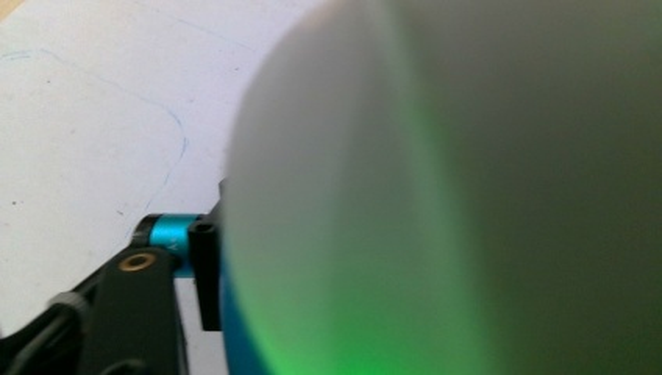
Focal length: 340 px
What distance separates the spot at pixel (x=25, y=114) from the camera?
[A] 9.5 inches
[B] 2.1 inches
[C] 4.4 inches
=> [A]
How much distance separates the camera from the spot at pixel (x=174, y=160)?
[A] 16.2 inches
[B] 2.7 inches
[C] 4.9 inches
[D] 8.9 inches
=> [D]
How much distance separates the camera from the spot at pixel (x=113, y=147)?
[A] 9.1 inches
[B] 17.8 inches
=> [A]
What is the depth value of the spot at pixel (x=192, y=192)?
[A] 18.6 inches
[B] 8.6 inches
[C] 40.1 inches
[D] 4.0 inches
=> [B]
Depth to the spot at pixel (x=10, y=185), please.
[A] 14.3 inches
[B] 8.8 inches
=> [B]
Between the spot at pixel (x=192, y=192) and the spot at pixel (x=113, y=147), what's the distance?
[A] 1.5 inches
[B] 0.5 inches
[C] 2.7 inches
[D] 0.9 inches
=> [C]
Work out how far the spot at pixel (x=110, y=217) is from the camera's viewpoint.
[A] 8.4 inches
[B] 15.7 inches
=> [A]
